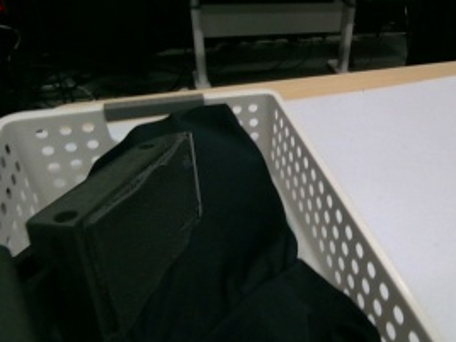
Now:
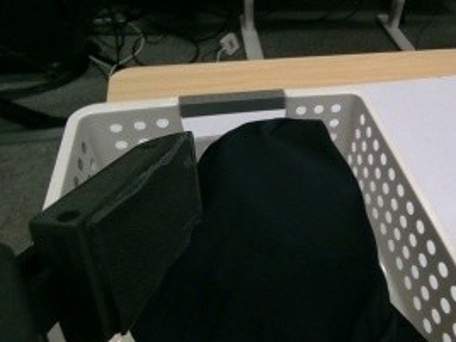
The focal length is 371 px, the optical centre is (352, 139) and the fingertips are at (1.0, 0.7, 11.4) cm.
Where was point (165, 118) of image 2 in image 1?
[91, 122]
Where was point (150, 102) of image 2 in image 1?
[75, 108]
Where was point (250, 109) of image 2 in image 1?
[172, 112]
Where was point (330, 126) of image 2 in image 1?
[250, 126]
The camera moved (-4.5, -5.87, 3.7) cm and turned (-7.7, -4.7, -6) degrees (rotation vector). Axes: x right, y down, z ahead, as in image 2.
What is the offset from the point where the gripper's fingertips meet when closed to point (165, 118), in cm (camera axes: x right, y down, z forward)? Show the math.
Match in image 1: (91, 122)
Lens distortion: small
Without the rotation = (91, 122) rotated by (7.7, 4.7, 6) degrees = (135, 49)
Shift in y = 49 − 118 = -69 px
Pixels from centre = 49 − 139 = -90 px
Depth = (focal length × move down − pixels from centre × move ahead) ÷ shift = (371 × (-5.87) − (-90) × 3.7) ÷ (-69) = (-2177.77 − (-333)) ÷ (-69) = -1844.77 ÷ (-69) = 26.7 cm
Right of the camera = (x − centre x) × depth ÷ focal length = (165 − 352) × 26.7 ÷ 371 = -13.5 cm
Down from the camera = (y − centre y) × depth ÷ focal length = (118 − 139) × 26.7 ÷ 371 = -1.5 cm
From the fingertips = (right, down, depth) − fingertips = (-13.5, -1.5, 26.7) − (1.0, 0.7, 11.4) = (-14.5, -2.2, 15.3) cm
If I closed now, would that point be between the fingertips? no
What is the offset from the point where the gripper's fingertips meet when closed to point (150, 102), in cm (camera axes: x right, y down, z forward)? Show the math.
Match in image 1: (75, 108)
Lens distortion: small
Without the rotation = (75, 108) rotated by (7.7, 4.7, 6) degrees = (121, 33)
Shift in y = 33 − 102 = -69 px
Pixels from centre = 33 − 139 = -106 px
Depth = (focal length × move down − pixels from centre × move ahead) ÷ shift = (371 × (-5.87) − (-106) × 3.7) ÷ (-69) = (-2177.77 − (-392.2)) ÷ (-69) = -1785.57 ÷ (-69) = 25.9 cm
Right of the camera = (x − centre x) × depth ÷ focal length = (150 − 352) × 25.9 ÷ 371 = -14.1 cm
Down from the camera = (y − centre y) × depth ÷ focal length = (102 − 139) × 25.9 ÷ 371 = -2.6 cm
From the fingertips = (right, down, depth) − fingertips = (-14.1, -2.6, 25.9) − (1.0, 0.7, 11.4) = (-15.1, -3.3, 14.5) cm
If I closed now, would that point be between the fingertips? no
